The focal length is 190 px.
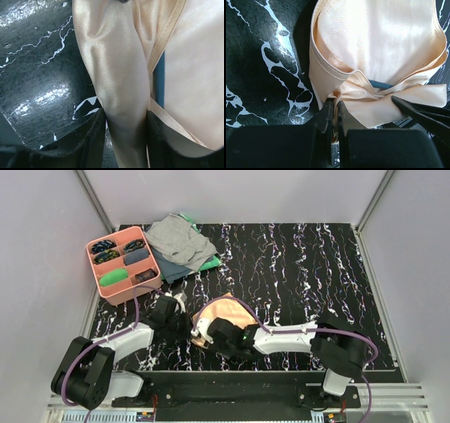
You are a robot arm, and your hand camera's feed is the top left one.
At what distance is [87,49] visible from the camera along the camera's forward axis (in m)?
0.124

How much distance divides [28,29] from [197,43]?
0.136 metres

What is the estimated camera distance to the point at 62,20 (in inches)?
5.56

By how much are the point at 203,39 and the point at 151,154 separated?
0.354 ft

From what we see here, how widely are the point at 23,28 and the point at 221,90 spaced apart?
0.176m

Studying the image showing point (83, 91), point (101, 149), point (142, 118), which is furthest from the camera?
point (83, 91)

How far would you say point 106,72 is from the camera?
124 millimetres

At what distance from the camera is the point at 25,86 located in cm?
14.8

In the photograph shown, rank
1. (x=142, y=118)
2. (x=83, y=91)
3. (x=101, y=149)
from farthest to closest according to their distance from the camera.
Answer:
(x=83, y=91), (x=142, y=118), (x=101, y=149)

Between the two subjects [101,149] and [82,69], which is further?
[82,69]

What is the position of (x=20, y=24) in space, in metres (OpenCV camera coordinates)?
(-0.066, -0.043, 0.139)

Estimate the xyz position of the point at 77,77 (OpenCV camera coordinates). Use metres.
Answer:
(-0.027, -0.005, 0.151)

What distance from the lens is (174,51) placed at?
15.5cm

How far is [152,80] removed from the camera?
155 millimetres

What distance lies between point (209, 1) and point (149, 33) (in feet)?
0.205

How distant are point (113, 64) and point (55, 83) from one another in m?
0.055

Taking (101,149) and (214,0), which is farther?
(214,0)

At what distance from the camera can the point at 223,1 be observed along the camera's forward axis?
5.92 inches

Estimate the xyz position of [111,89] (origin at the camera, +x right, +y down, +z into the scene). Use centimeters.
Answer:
(0.0, 0.4, 12.6)

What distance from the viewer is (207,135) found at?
17.6 cm

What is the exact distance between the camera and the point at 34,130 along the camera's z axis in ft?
0.512

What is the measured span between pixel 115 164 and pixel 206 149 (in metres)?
0.120
